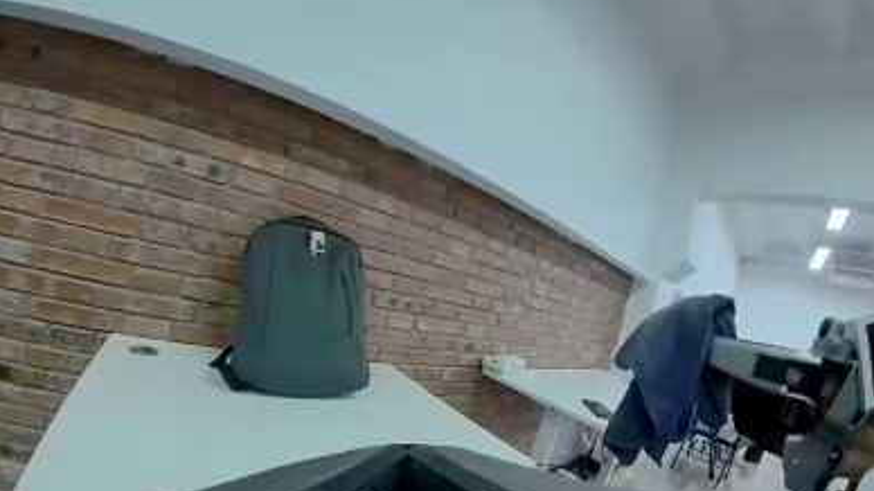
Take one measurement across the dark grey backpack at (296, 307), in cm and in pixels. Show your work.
Physical span ≈ 27.2 cm
Edge pixels: (237, 307), (363, 307)
Span in pixels = 363 − 237 = 126 px
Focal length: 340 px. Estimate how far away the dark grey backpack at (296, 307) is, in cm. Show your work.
Distance from the camera = focal length × physical span ÷ span in pixels = 340 × 27.2 ÷ 126 = 73.4 cm
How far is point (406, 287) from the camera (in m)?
1.095
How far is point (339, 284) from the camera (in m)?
0.769
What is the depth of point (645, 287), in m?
2.012
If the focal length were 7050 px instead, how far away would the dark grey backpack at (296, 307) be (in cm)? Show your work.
Distance from the camera = focal length × physical span ÷ span in pixels = 7050 × 27.2 ÷ 126 = 1521.9 cm
